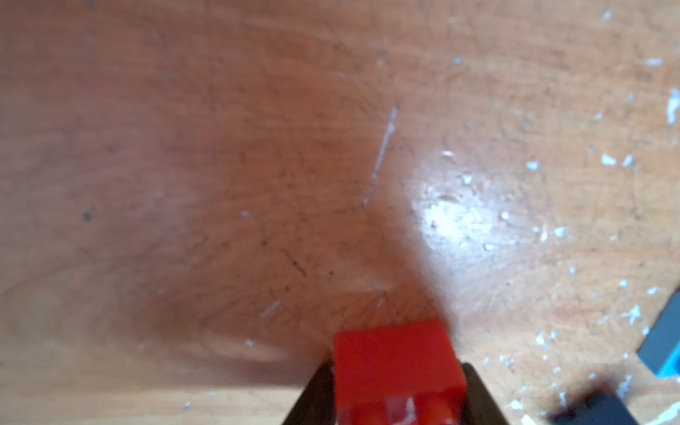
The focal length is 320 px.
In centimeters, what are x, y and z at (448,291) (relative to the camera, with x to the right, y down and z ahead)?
(3.0, 2.0, 8.5)

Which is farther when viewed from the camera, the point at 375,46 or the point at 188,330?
the point at 188,330

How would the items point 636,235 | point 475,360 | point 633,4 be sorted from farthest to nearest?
1. point 475,360
2. point 636,235
3. point 633,4

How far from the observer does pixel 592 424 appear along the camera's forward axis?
0.378ft

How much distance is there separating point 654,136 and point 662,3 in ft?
0.094

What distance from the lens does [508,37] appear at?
55 millimetres

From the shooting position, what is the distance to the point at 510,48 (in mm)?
56

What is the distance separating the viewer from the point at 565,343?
100 millimetres

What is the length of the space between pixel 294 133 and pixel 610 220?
0.085 m

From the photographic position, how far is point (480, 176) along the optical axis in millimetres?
69

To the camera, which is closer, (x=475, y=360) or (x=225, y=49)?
(x=225, y=49)

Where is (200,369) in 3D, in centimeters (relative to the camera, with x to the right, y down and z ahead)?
(-3.5, 3.8, 9.2)

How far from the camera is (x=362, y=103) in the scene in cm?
6.0

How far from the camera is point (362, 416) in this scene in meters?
0.076

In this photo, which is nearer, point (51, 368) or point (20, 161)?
point (20, 161)

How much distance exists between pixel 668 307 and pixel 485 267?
0.078 meters

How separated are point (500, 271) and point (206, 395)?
0.087m

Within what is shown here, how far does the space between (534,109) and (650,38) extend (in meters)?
0.027

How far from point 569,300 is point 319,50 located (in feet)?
0.320

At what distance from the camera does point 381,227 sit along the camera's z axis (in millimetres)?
74

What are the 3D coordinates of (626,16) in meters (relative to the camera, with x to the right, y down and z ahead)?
(0.057, -0.036, 0.053)

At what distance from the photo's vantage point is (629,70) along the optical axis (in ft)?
0.191

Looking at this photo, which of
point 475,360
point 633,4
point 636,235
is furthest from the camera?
point 475,360
